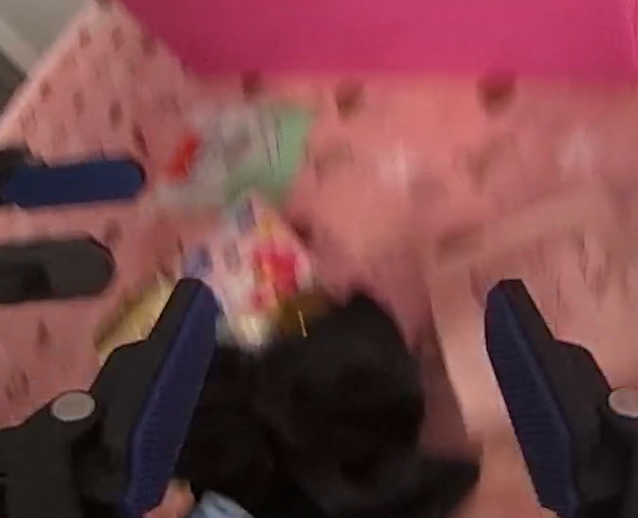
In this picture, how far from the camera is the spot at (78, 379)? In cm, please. 29.0 cm
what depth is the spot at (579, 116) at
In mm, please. 209 mm
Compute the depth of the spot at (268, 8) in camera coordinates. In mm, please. 257 mm
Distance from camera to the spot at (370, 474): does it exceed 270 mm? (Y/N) N
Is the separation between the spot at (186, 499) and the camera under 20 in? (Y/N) Y
